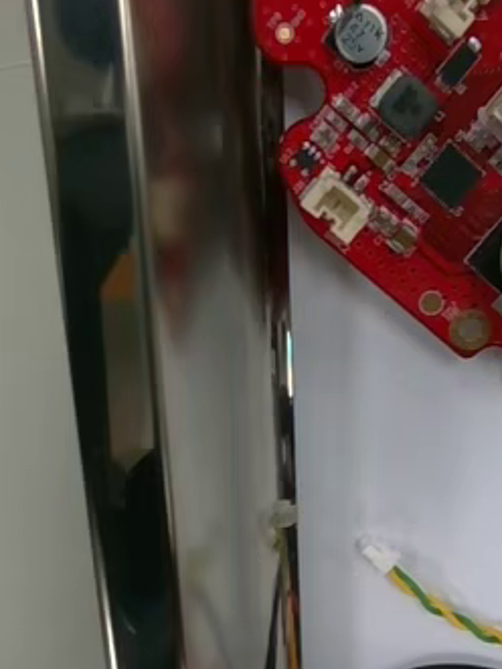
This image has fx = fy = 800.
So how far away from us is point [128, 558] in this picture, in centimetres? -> around 10.1 cm
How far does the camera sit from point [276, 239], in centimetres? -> around 11.7 cm
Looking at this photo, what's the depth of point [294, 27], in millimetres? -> around 103 mm
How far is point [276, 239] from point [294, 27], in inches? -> around 1.1 in
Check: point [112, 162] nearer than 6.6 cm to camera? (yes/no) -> no
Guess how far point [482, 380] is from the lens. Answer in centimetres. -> around 11.8 cm
